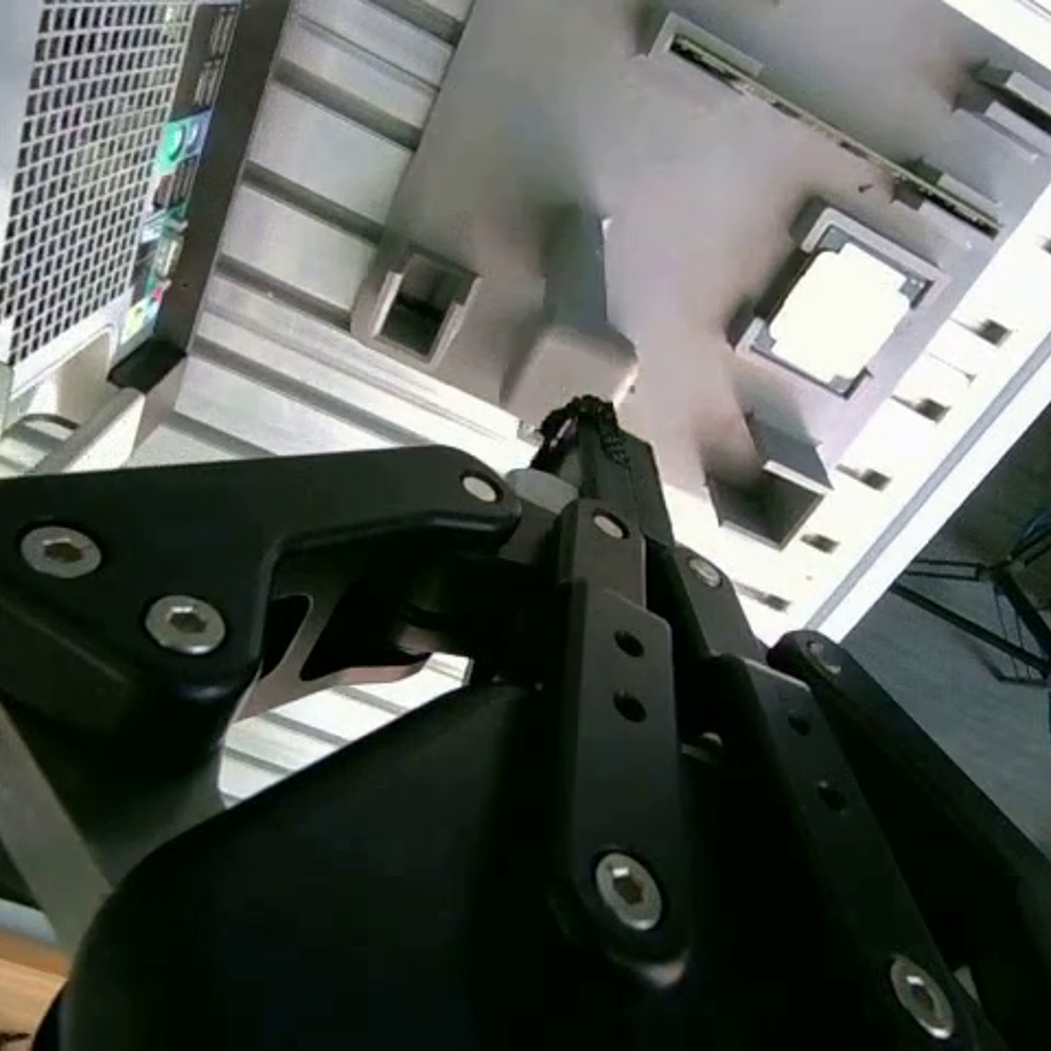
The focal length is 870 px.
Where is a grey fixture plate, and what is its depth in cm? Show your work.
Pixel: (555, 119)
Edges: (447, 80), (952, 308)
Size in pixels = sqrt((952 - 447)^2 + (308 - 80)^2) = 554 px
True size ≈ 21.6 cm
Depth = focal length * true size / size in pixels = 870 * 21.6 / 554 = 33.9 cm
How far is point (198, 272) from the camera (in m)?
0.339
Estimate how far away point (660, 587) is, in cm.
12.9
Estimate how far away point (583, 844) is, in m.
0.067
